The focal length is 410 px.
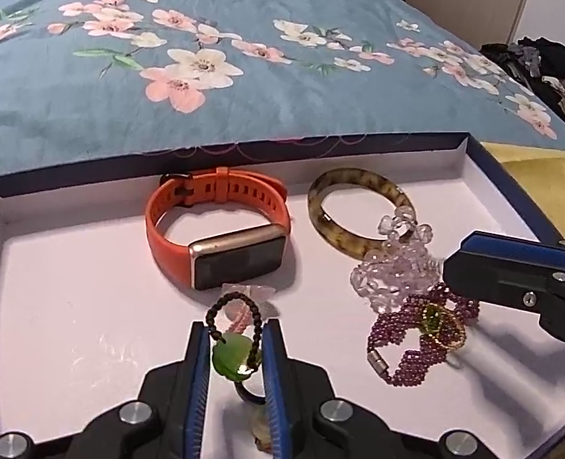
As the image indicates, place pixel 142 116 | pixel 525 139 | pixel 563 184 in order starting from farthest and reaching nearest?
pixel 525 139, pixel 142 116, pixel 563 184

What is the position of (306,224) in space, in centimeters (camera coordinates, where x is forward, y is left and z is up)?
(21.6, -1.3, 0.3)

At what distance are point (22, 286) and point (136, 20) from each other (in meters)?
0.52

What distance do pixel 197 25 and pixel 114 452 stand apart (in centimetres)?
68.9

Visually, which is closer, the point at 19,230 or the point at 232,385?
the point at 232,385

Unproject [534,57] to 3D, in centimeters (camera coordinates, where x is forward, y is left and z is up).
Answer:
(132.0, -103.5, 67.7)

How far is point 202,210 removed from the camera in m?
0.21

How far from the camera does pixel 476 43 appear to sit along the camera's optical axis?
73.13 inches

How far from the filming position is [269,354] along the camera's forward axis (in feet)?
0.35

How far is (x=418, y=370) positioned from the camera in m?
0.17

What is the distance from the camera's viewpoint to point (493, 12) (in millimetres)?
1686

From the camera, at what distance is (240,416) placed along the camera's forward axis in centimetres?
14.0

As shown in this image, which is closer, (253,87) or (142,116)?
(142,116)

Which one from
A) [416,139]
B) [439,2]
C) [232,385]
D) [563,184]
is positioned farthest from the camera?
[439,2]

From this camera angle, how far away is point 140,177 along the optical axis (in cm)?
19.3

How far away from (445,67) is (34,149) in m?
0.71

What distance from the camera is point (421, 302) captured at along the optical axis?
186mm

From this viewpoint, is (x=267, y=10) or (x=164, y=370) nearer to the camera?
(x=164, y=370)

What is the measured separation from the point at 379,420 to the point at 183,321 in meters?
0.10

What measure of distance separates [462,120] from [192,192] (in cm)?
46.9

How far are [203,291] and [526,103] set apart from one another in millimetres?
774

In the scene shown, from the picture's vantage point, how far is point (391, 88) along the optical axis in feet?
1.83

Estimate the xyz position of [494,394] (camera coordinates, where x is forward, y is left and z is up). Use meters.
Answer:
(0.163, -0.101, -0.076)
